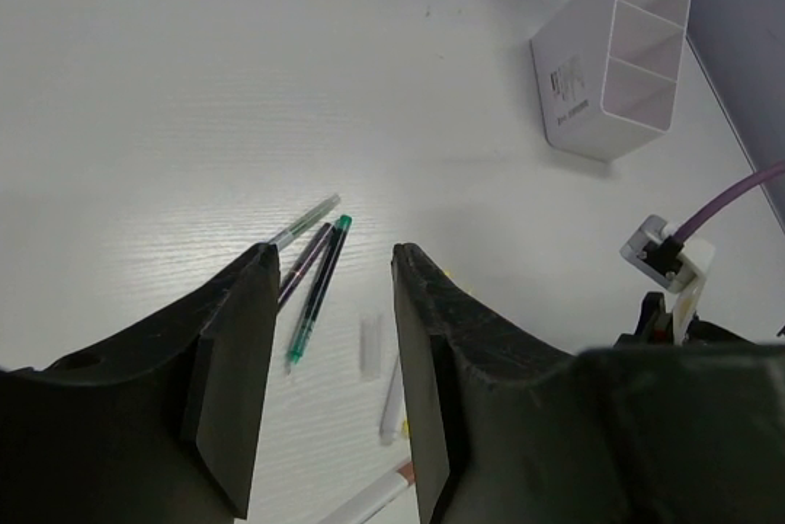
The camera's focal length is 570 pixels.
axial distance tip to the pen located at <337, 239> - 0.153 metres.
